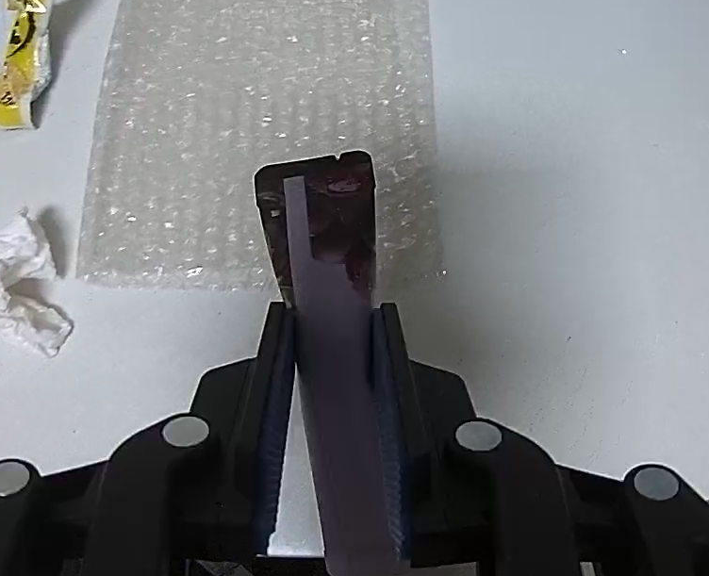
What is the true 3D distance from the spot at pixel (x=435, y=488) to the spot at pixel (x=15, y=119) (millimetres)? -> 300 mm.
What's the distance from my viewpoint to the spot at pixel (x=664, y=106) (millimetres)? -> 287 mm.
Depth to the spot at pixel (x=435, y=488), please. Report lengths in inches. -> 3.0 in.
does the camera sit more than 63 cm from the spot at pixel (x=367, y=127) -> No.
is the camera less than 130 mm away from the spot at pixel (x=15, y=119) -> No.
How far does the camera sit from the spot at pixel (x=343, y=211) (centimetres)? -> 12.6 cm.
